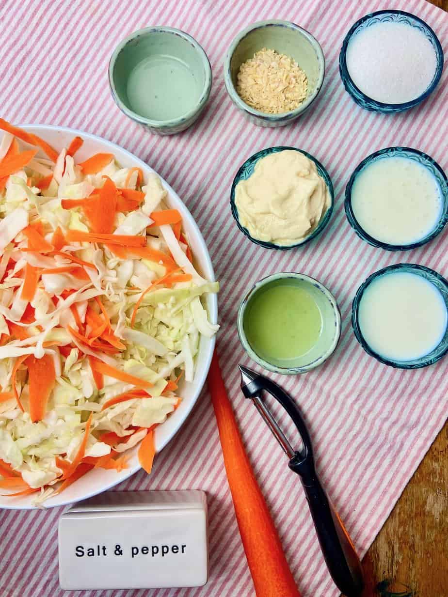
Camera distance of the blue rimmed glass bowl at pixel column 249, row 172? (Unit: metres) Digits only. 0.602
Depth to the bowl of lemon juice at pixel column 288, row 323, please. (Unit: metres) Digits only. 0.615
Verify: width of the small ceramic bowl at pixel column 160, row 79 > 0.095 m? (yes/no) No.
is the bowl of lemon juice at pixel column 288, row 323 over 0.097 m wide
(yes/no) No.
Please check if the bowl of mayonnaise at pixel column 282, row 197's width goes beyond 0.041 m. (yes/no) Yes.
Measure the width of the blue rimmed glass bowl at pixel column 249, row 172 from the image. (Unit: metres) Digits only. 0.073
